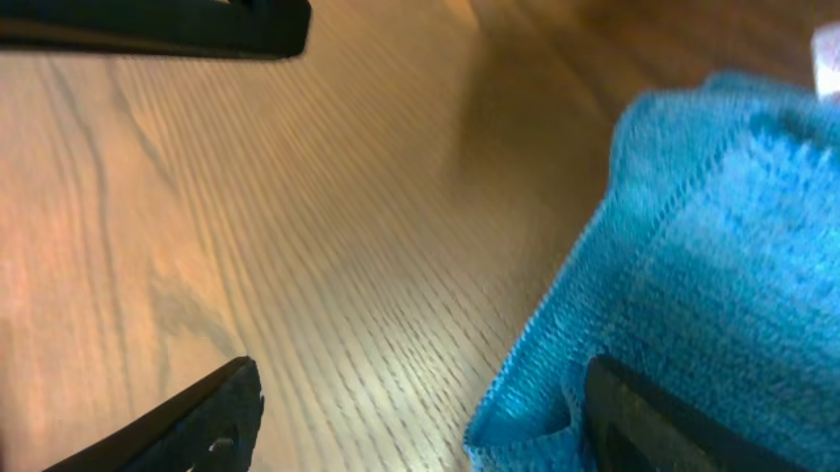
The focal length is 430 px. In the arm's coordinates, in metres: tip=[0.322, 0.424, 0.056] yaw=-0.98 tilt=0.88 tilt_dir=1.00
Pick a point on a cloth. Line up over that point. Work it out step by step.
Cloth: pixel (696, 290)
Where the gripper would land: (492, 392)
Gap right in the image ≈ 0.063 m
Gap up in the image ≈ 0.026 m
Image right, in the arm's axes = (cos(yaw), sin(yaw)) = (cos(-0.98), sin(-0.98)) = (0.557, -0.830)
Image up, in the arm's axes = (-sin(yaw), cos(yaw)) = (0.830, 0.557)
Move = gap right * image right + gap up * image up = 0.063 * (0.557, -0.830) + 0.026 * (0.830, 0.557) = (0.057, -0.038) m
New position = tip + move = (0.322, 0.424) + (0.057, -0.038) = (0.379, 0.386) m
Length of the move = sqrt(0.057^2 + (-0.038)^2) = 0.069 m
Lined up before the move (within 0.02 m)? 0.069 >= 0.02, so no
